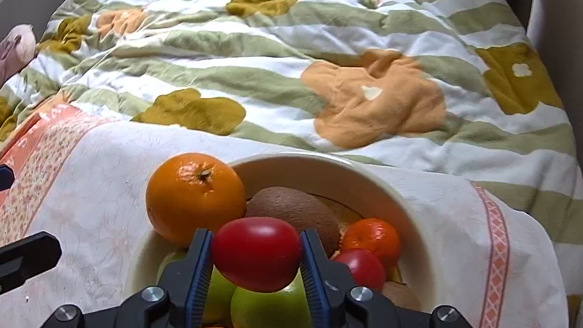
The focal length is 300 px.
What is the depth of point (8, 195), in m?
0.321
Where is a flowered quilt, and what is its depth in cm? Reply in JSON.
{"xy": [396, 65], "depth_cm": 51.1}
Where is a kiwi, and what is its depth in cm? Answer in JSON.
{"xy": [297, 208], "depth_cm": 16.8}
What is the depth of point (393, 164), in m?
0.420
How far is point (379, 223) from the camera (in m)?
0.160
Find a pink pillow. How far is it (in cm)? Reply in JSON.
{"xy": [14, 52], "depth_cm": 78.6}
